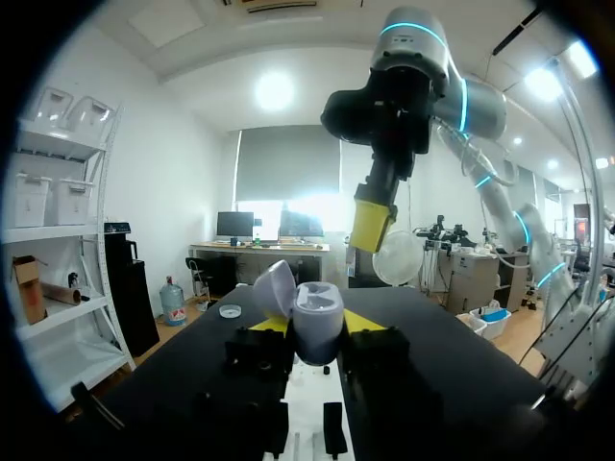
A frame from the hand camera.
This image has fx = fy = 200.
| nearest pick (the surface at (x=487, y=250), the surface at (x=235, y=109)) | The surface at (x=487, y=250) |
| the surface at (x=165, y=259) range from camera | 1.71 metres |
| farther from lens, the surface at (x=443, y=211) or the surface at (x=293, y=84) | The surface at (x=443, y=211) |
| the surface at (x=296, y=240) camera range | 2.34 metres |
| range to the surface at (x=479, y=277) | 1.39 metres |
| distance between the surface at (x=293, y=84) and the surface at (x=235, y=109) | 0.91 metres |
